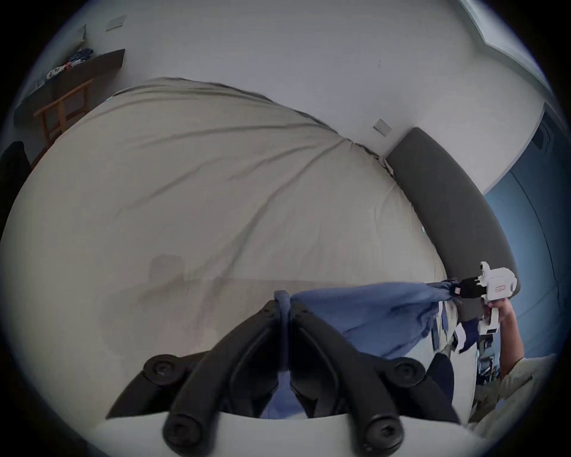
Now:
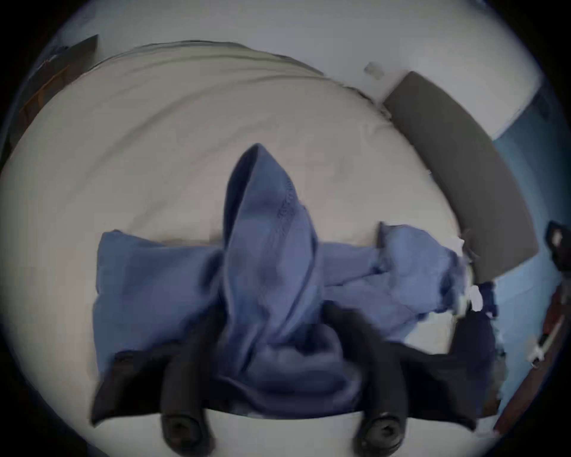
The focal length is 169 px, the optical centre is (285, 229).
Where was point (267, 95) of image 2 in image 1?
[305, 186]
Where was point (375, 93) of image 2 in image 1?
[381, 148]
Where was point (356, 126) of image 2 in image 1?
[365, 209]
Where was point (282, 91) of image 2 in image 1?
[313, 174]
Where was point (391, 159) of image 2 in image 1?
[385, 240]
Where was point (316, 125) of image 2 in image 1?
[338, 223]
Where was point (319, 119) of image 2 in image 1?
[340, 213]
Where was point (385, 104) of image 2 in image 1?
[388, 159]
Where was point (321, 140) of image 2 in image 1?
[341, 240]
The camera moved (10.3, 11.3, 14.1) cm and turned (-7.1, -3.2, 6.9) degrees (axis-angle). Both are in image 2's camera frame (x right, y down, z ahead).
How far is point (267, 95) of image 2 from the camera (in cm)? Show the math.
In image 1: (305, 186)
Lens distortion: too large to triangulate
Depth by eye ≈ 30.0 cm
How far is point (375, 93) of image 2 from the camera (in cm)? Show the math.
In image 1: (381, 148)
Lens distortion: too large to triangulate
Depth by eye ≈ 94.5 cm
